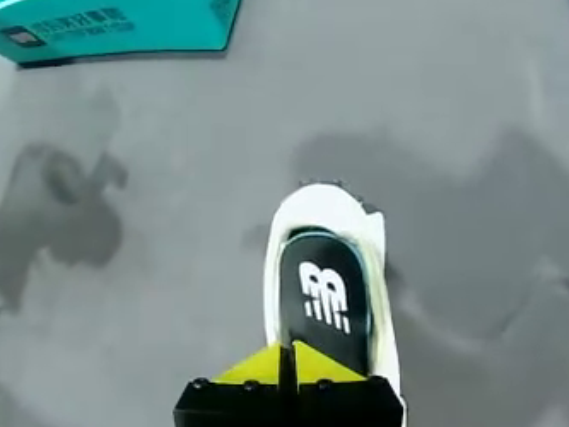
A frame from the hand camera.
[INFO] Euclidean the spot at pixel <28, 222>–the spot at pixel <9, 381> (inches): 9.3
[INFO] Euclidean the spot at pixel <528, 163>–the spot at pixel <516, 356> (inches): 7.1
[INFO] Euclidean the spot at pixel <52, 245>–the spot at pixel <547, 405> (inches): 22.3
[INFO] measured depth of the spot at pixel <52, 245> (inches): 14.3
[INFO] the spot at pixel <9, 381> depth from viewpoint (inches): 14.2
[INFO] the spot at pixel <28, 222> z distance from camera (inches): 14.7
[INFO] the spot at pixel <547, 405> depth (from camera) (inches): 9.9
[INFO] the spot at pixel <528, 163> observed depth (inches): 11.0
